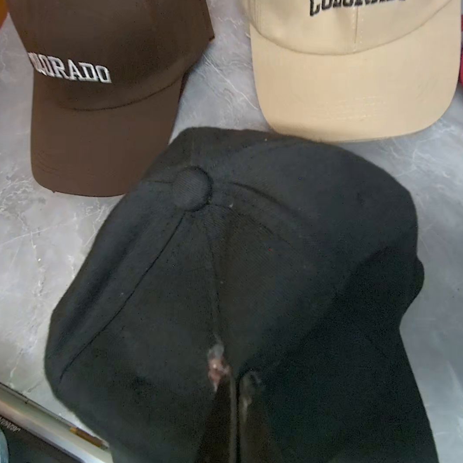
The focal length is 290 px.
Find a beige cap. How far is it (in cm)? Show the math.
Position in the image: (356, 34)
Edge pixels: (252, 54), (459, 54)
Size in the image = 459 − 252 = 207 px
Physical size ≈ 18.2 cm
Distance = focal length × physical size ÷ size in the image = 290 × 18.2 ÷ 207 = 25.5 cm
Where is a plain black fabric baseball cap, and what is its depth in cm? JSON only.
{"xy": [269, 203], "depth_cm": 10.6}
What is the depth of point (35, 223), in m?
0.33
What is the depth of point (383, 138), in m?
0.24
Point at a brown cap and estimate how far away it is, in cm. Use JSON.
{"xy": [114, 30], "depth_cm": 24.0}
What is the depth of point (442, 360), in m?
0.21
